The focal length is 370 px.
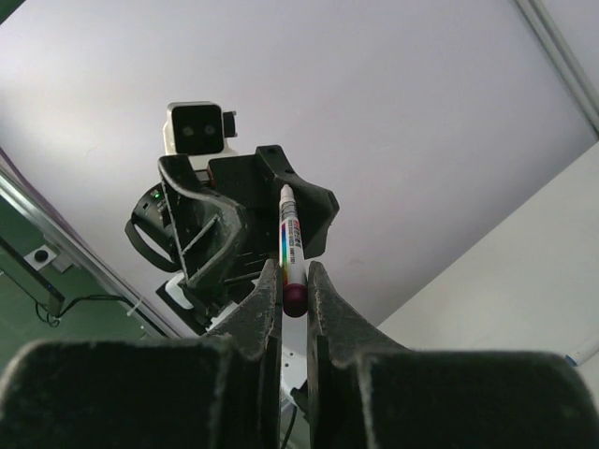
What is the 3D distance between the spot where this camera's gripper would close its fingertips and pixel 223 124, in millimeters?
205

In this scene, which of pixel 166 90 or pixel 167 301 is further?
pixel 166 90

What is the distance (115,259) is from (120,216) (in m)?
0.095

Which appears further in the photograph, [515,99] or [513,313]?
[515,99]

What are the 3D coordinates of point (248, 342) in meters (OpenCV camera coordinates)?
(-0.011, 0.024, 0.074)

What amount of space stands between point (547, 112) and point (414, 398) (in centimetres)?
96.6

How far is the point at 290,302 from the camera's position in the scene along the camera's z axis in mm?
122

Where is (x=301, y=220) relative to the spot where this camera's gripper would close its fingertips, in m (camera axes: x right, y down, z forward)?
(0.002, -0.020, 0.094)

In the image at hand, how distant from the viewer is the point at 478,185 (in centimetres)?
81.5

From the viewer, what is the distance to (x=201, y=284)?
0.224 m

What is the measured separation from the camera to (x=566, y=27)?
2.372 feet

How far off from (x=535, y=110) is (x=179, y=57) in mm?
762

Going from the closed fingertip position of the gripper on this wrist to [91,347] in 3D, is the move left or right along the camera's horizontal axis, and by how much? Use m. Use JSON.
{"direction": "left", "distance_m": 0.018}

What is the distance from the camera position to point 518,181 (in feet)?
2.691

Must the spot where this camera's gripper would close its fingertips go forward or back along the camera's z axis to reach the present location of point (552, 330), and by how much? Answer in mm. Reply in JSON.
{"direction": "forward", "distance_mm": 340}

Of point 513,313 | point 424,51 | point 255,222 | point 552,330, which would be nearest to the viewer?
point 255,222

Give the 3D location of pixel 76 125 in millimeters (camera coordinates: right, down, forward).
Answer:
(-452, -197, 724)

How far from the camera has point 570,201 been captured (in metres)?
0.666

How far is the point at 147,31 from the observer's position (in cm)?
70.2

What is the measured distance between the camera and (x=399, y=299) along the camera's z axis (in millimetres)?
852

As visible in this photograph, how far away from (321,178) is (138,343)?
2.488ft

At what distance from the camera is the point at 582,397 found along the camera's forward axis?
0.104 feet

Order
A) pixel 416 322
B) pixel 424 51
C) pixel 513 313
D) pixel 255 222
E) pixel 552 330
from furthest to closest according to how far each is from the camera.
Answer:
1. pixel 424 51
2. pixel 416 322
3. pixel 513 313
4. pixel 552 330
5. pixel 255 222

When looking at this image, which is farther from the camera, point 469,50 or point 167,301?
point 469,50

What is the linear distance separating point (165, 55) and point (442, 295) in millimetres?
719

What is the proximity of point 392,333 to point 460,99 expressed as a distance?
511mm

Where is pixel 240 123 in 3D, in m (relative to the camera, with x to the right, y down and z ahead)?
(-0.128, -0.208, 0.748)
